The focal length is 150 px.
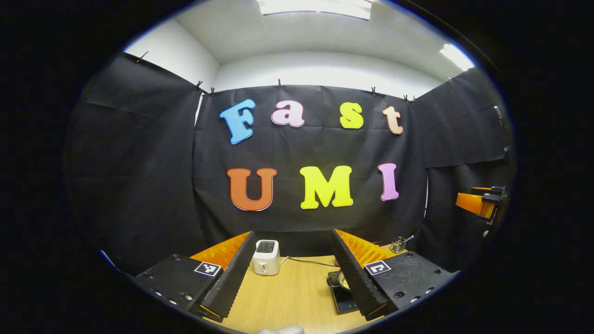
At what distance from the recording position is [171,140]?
0.67m

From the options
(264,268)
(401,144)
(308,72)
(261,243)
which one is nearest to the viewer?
(264,268)

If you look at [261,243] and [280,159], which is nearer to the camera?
[261,243]

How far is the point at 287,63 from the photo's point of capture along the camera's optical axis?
4.389 feet

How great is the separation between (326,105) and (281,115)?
13.30 inches

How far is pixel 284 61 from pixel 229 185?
1.70 meters

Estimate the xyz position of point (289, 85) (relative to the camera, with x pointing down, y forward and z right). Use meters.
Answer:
(-0.733, 0.967, -0.046)

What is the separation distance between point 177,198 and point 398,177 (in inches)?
57.29

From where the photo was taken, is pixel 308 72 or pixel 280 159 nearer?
pixel 280 159

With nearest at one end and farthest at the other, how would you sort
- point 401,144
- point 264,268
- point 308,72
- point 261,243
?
1. point 264,268
2. point 261,243
3. point 401,144
4. point 308,72

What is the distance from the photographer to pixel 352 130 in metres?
0.94

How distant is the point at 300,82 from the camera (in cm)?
102.7

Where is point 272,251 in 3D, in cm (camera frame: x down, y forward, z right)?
(44.4, 60.5, -10.9)

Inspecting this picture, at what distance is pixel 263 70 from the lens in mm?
1356

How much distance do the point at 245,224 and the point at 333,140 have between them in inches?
32.87

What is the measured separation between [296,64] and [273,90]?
33.55 inches

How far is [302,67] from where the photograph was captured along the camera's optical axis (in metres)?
1.32

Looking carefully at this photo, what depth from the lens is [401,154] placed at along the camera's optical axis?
854 mm

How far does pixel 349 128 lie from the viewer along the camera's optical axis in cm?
95.0

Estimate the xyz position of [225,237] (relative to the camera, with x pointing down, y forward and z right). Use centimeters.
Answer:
(52.9, 83.2, -47.8)

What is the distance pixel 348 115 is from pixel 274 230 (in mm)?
1028

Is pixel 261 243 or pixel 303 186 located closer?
pixel 261 243

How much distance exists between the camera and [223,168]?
88.2cm
